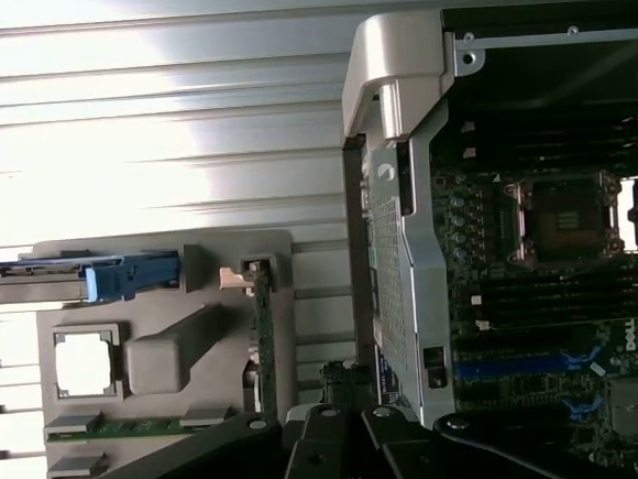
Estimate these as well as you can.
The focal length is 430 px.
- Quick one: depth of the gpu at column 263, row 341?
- roughly 299 mm
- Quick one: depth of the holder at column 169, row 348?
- roughly 225 mm
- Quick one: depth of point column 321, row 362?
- roughly 371 mm
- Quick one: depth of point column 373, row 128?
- roughly 303 mm
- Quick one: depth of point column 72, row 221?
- roughly 372 mm
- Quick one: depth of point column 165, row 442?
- roughly 360 mm
